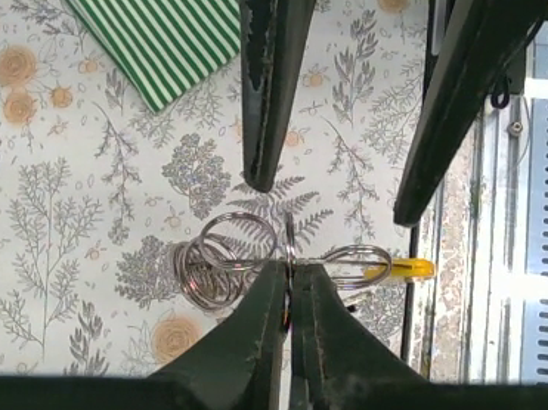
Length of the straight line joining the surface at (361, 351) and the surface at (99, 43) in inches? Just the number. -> 19.6
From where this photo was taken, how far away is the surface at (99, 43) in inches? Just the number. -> 20.6
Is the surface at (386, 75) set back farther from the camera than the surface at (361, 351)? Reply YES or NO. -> YES
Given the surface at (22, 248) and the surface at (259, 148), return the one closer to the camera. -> surface at (259, 148)
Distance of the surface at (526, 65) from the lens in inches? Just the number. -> 19.4
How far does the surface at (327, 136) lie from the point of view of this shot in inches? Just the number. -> 19.4
